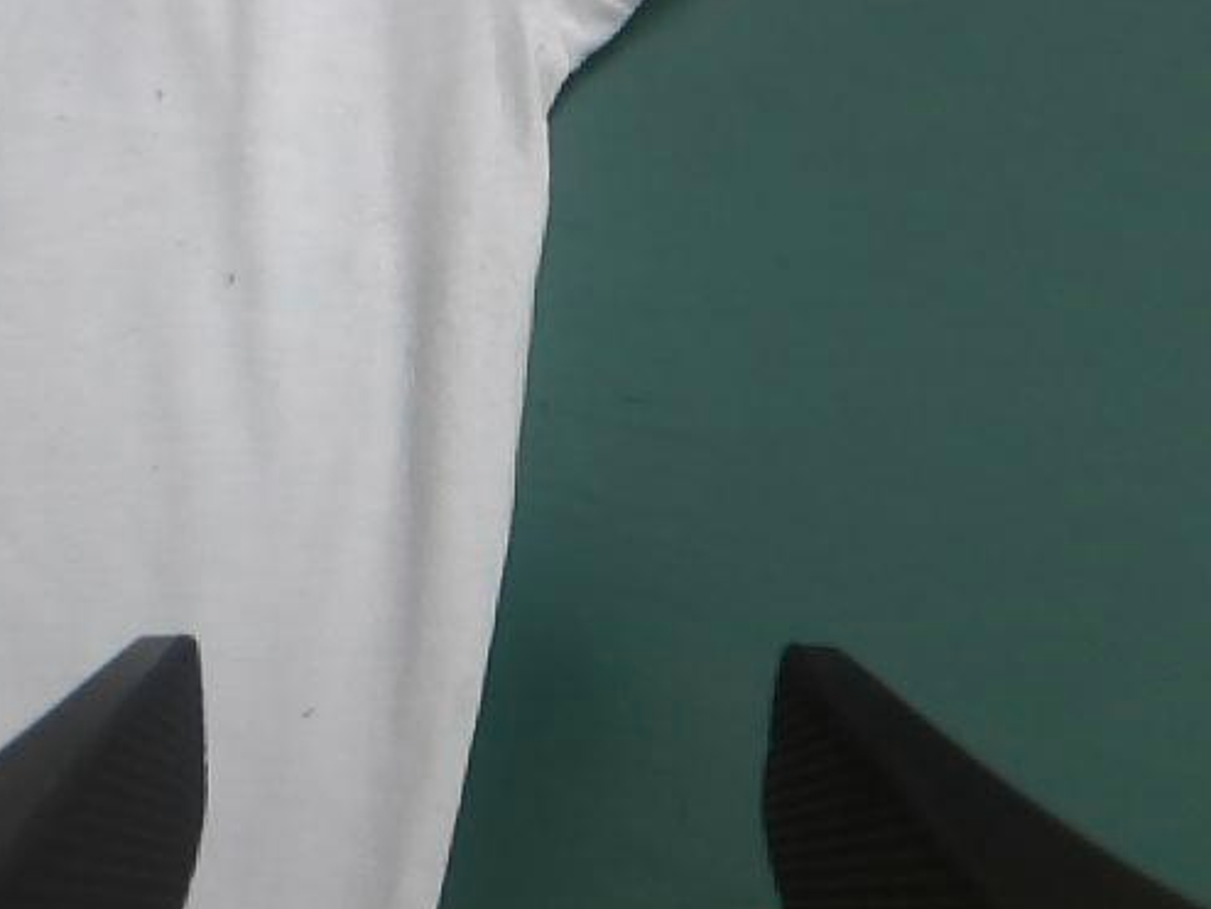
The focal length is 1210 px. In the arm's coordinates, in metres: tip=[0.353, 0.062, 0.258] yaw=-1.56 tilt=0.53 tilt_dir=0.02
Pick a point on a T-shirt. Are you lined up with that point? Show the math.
T-shirt: pixel (118, 202)
Where the gripper would land: (476, 660)
Offset right in the image ≈ -0.094 m
Offset up in the image ≈ 0.111 m
Image right, in the arm's axes = (cos(yaw), sin(yaw)) = (cos(-1.56), sin(-1.56)) = (0.011, -1.000)
Image up, in the arm's axes = (-sin(yaw), cos(yaw)) = (1.000, 0.011)
Move = offset right · image right + offset up · image up = -0.094 · (0.011, -1.000) + 0.111 · (1.000, 0.011) = (0.110, 0.095) m
New position = tip + move = (0.353, 0.062) + (0.110, 0.095) = (0.463, 0.157) m
Length of the move = √(0.110² + 0.095²) = 0.145 m
Lined up (within 0.02 m)? 0.145 ≥ 0.02, so no
